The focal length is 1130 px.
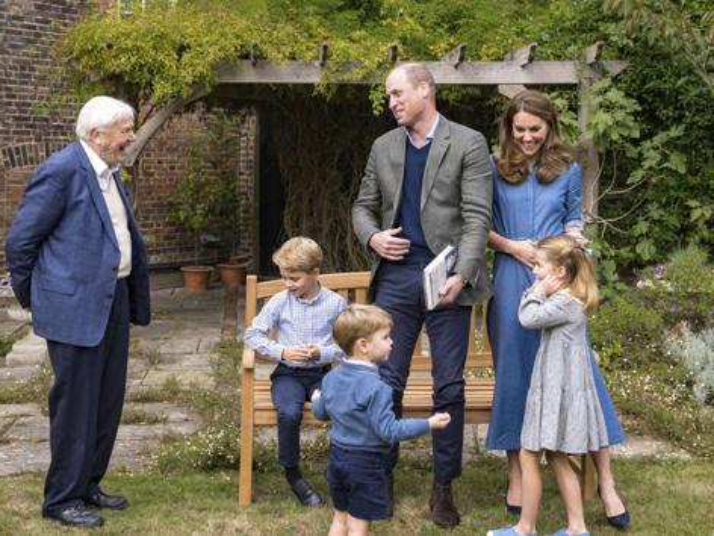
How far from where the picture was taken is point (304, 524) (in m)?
4.61

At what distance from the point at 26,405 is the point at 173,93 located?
315cm

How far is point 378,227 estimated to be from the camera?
4814mm

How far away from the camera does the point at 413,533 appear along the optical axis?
454 centimetres

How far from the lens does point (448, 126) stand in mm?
4555

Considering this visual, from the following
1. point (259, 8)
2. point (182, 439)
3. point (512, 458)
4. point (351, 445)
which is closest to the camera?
point (351, 445)

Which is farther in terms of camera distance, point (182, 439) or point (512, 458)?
point (182, 439)

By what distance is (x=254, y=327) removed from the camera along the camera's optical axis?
4.82 m

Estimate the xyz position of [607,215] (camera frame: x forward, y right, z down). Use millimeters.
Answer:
(9641, 2129, -444)

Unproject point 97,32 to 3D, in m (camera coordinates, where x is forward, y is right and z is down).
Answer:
(8.82, -2.03, -1.84)

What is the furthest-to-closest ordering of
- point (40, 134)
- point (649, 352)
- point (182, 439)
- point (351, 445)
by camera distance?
point (40, 134) → point (649, 352) → point (182, 439) → point (351, 445)

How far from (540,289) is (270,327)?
3.99 ft

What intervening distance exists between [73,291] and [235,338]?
4.79 m

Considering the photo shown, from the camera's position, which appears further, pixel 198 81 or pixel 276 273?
pixel 276 273

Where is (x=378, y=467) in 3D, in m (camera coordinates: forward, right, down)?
(4.00, 0.08, 0.70)

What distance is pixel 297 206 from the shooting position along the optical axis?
12.3 meters

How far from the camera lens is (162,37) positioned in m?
8.80

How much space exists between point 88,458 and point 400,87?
1958 mm

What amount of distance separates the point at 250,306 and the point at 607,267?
179 inches

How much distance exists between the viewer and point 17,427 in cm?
623

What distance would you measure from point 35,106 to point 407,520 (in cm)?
753

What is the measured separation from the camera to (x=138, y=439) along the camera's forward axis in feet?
19.9

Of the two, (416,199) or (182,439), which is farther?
(182,439)
